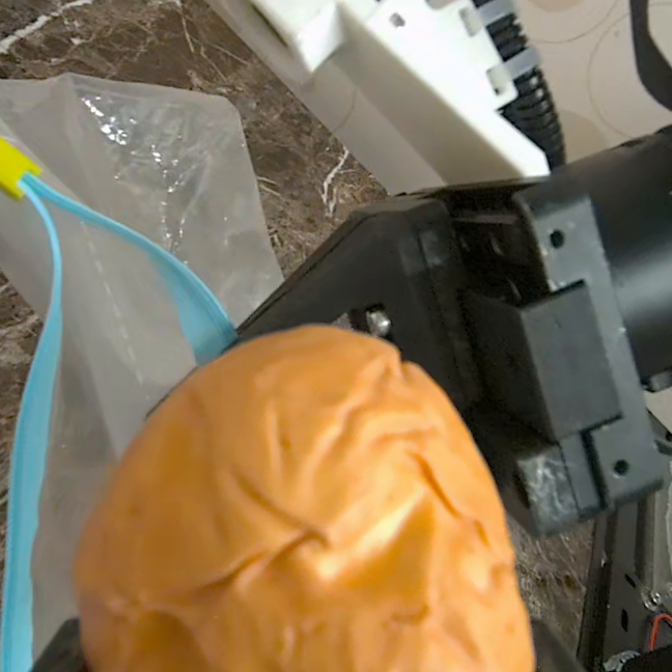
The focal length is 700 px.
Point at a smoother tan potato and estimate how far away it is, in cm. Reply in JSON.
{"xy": [308, 636], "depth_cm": 6.7}
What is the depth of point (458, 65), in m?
0.175
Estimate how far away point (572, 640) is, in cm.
44.4
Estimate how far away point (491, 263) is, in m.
0.161
